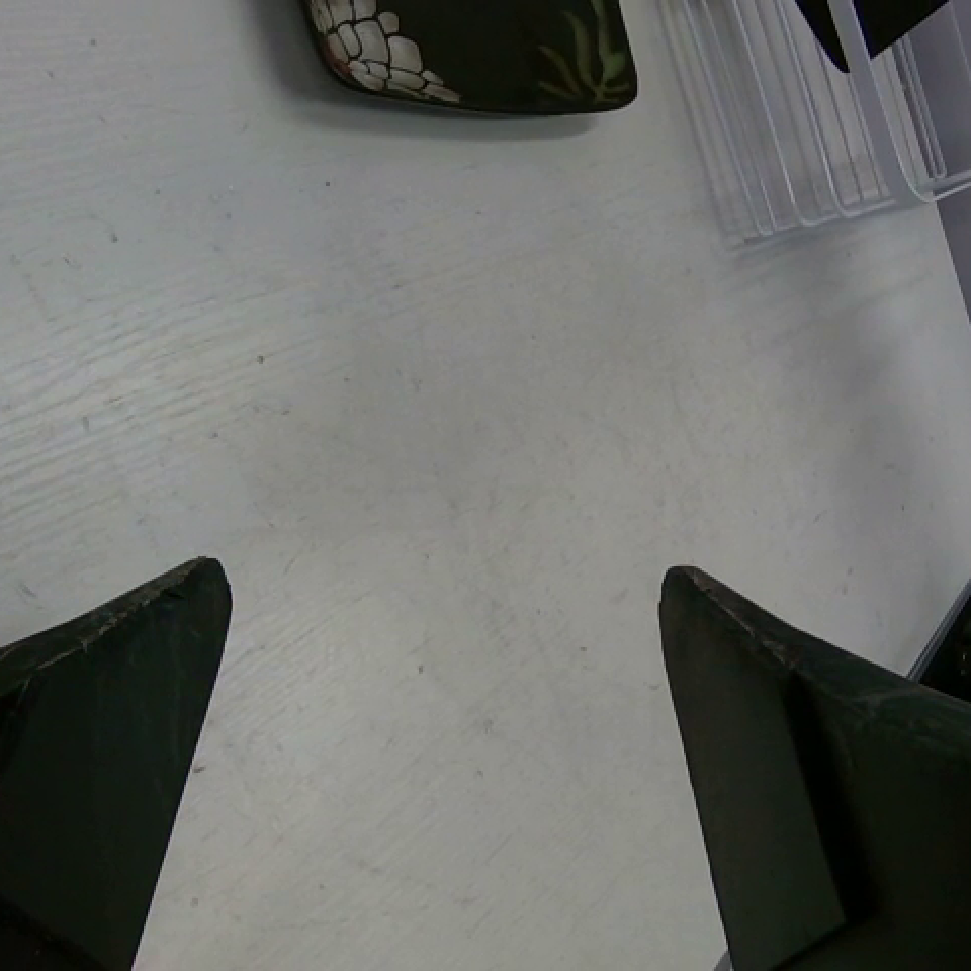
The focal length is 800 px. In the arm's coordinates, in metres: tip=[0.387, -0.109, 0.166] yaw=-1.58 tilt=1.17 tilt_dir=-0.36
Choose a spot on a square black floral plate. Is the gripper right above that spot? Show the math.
Square black floral plate: at (476, 55)
Spot straight below the gripper: (173, 598)
Error right in the image: about 0.115 m
Error up in the image: about 0.250 m
Image right, in the arm's axes = (cos(yaw), sin(yaw)) = (cos(-1.58), sin(-1.58)) = (-0.009, -1.000)
Image up, in the arm's axes = (-sin(yaw), cos(yaw)) = (1.000, -0.009)
Move = error right * image right + error up * image up = 0.115 * (-0.009, -1.000) + 0.250 * (1.000, -0.009) = (0.249, -0.117) m
Goal = tip + move = (0.387, -0.109) + (0.249, -0.117) = (0.636, -0.226) m
Length of the move = sqrt(0.249^2 + (-0.117)^2) = 0.275 m
Lined up (within 0.02 m)? 0.275 >= 0.02, so no
